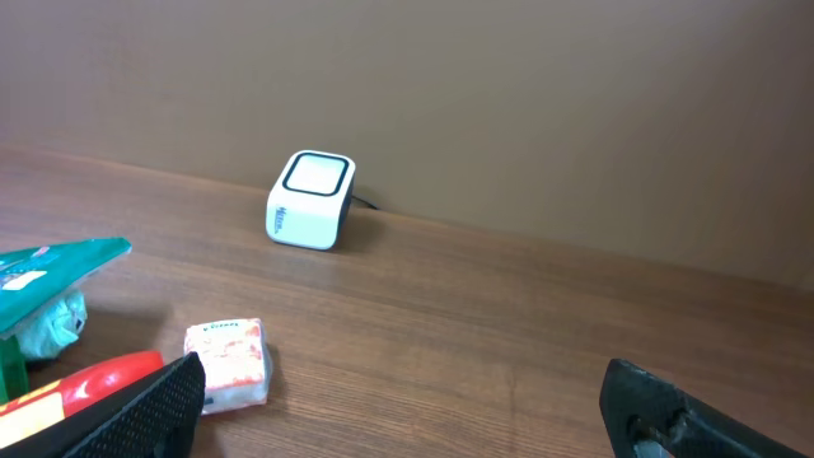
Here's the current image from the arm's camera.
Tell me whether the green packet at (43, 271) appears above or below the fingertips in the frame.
above
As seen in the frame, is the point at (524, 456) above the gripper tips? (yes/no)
no
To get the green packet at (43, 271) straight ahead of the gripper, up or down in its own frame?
down
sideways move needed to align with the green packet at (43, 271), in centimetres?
25.3 cm to the left
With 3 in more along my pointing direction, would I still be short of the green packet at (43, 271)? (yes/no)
yes
